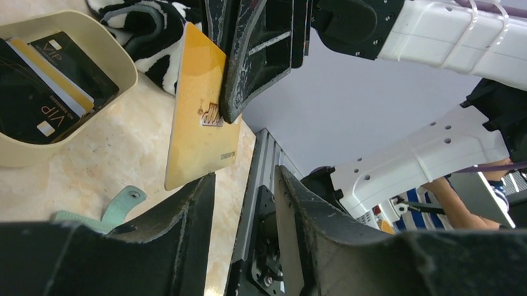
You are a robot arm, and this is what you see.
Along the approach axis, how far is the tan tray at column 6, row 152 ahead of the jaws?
1.5 inches.
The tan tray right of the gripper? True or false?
False.
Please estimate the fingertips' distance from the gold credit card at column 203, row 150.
1.2 inches.
